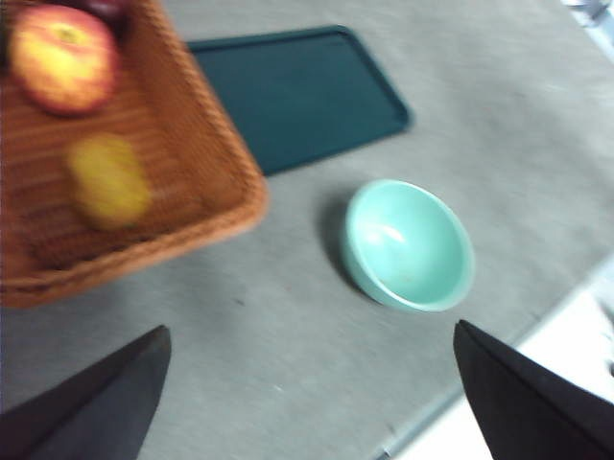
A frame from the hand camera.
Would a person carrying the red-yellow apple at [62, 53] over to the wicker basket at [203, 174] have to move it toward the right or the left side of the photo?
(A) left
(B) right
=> B
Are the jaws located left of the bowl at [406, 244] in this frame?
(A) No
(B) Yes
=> B
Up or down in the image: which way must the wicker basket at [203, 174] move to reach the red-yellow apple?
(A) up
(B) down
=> A
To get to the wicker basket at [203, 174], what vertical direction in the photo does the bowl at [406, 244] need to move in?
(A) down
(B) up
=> B
